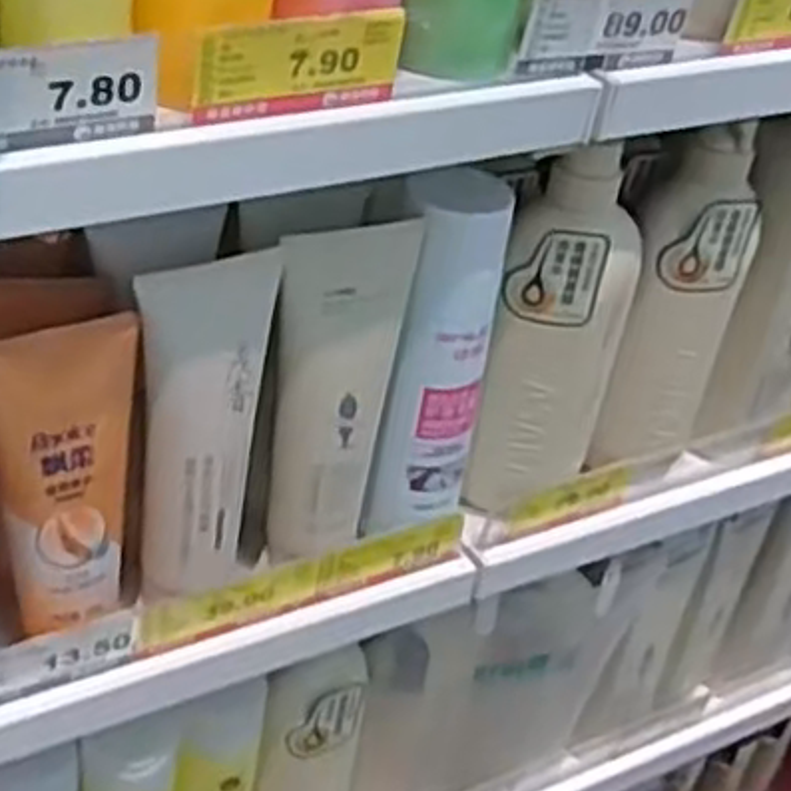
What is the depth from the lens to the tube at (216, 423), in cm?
58.3
